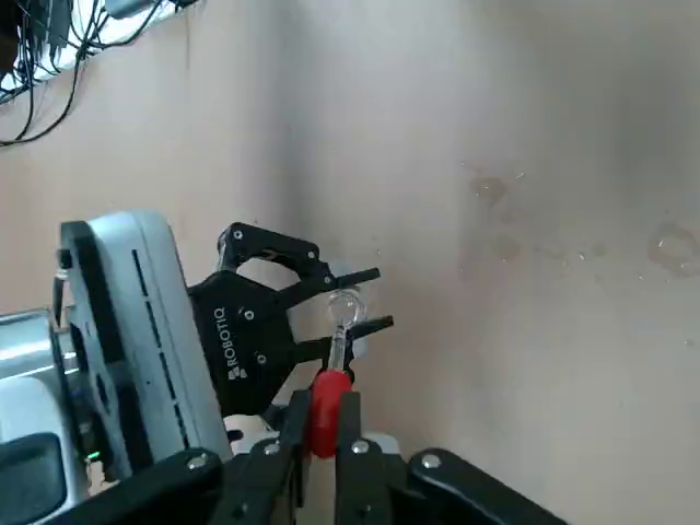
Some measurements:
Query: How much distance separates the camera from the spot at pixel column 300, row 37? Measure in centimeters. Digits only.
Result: 47.0
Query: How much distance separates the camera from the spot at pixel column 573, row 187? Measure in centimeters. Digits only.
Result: 34.1
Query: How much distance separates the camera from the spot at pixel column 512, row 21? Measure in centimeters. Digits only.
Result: 35.6
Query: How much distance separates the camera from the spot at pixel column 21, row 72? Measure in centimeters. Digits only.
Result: 80.8
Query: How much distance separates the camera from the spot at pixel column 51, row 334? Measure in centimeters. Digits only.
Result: 18.2
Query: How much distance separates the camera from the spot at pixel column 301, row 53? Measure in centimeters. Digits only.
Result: 47.1
